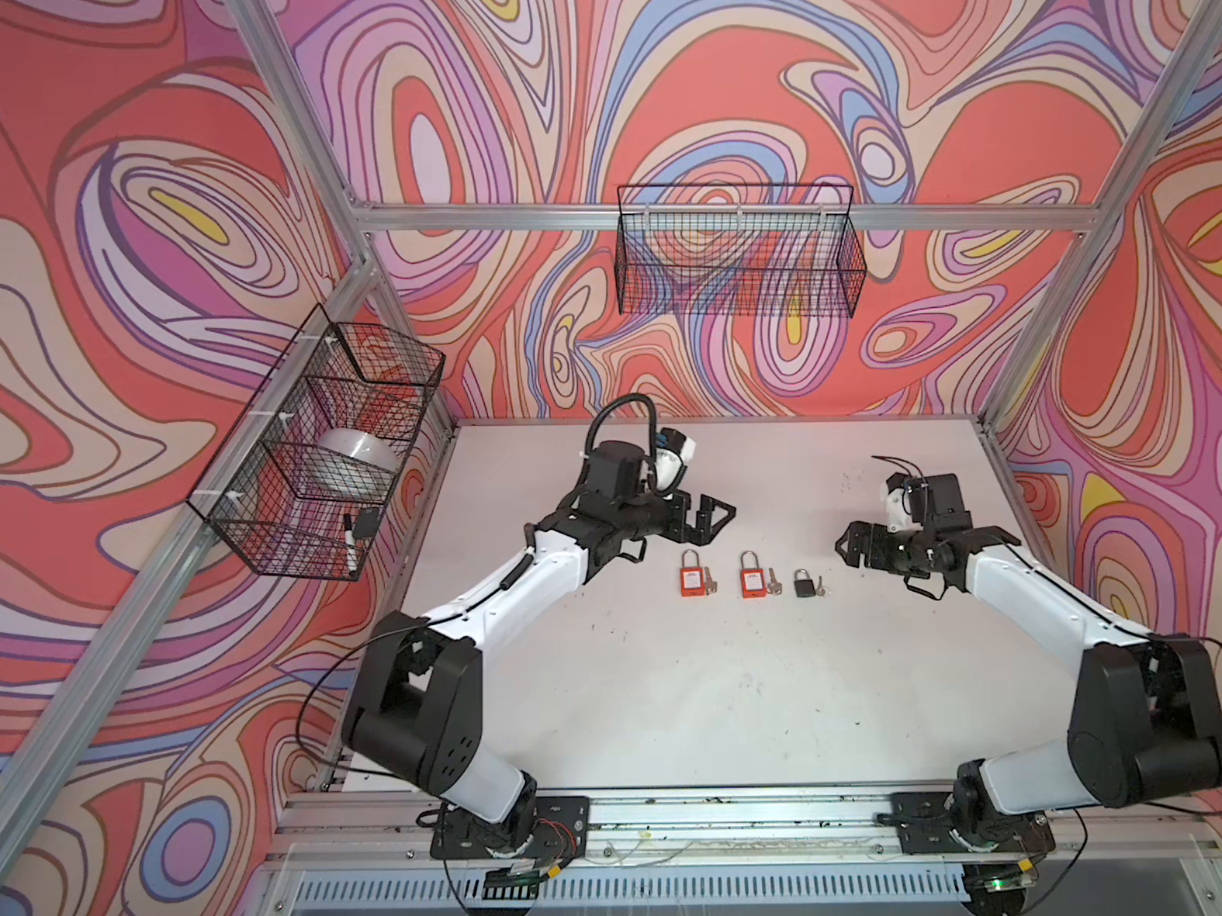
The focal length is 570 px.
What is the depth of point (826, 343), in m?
1.154
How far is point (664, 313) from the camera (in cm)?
109.9
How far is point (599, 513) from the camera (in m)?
0.677
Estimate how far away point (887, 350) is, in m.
1.166
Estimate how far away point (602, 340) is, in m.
1.128
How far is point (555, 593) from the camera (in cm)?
58.5
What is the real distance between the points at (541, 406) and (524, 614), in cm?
77.9
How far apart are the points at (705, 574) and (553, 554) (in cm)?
44.7
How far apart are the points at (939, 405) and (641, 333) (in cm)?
69.0
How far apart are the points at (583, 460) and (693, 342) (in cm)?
54.6
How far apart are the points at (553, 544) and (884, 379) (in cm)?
87.9
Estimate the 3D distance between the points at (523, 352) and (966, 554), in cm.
89.1
